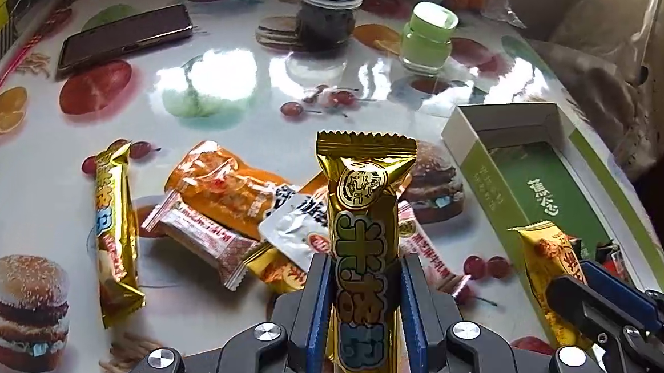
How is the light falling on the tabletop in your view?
Bright, with glare near the back

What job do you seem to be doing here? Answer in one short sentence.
I seem to be picking up wrapped snacks and putting them in the open box.

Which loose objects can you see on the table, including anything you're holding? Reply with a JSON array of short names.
["phone", "dark jar", "green jar", "open green and white box", "gold-wrapped snack bars", "orange snack packet", "red and white snack packets", "white packet"]

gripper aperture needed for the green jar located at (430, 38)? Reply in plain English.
The green jar located at (430, 38) measures 53 mm across.

